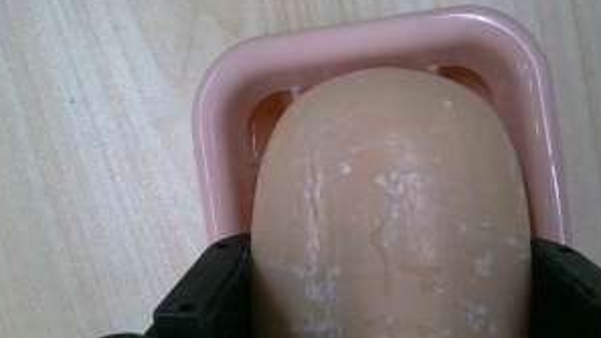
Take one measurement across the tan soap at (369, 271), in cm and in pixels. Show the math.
True span ≈ 5.0 cm
Endpoints: (253, 271), (529, 271)
Span in the image = 529 - 253 = 276 px
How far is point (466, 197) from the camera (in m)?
0.074
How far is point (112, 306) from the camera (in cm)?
13.8
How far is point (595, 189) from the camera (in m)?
0.137
